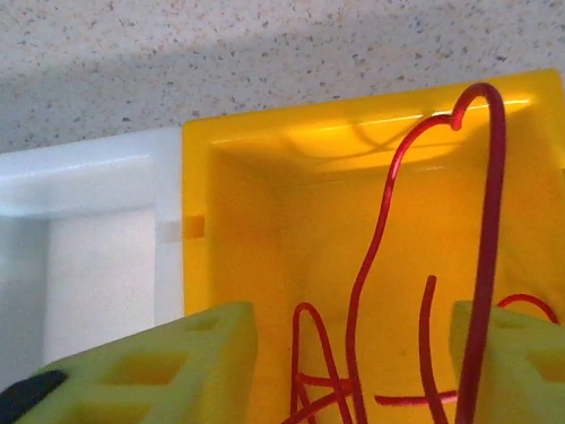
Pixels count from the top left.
Q: Which way should the white bin located at (81, 217) slide to reach the nearer side edge of the photo, left or right?
A: Left.
Q: When the white bin located at (81, 217) is dragged toward the photo's centre, which side of it trails, left or right?
A: Left.
